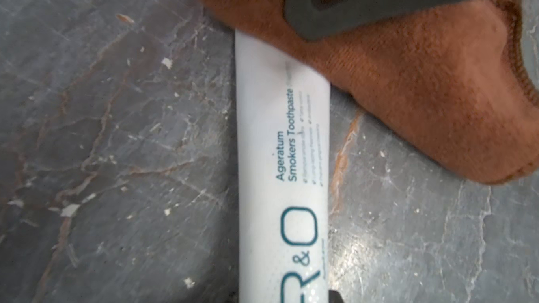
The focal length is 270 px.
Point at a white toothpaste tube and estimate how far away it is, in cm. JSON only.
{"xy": [282, 90], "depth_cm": 10.2}
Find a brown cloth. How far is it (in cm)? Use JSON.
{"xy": [429, 68], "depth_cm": 10.0}
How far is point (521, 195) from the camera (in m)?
0.152
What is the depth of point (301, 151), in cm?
9.3
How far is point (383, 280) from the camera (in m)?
0.117
